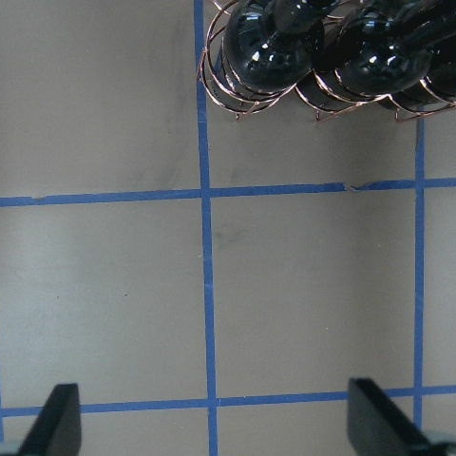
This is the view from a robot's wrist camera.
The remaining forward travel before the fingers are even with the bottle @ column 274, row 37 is 15.1 centimeters.
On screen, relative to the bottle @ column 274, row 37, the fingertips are lower.
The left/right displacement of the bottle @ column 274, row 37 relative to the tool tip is 5.2 centimeters right.
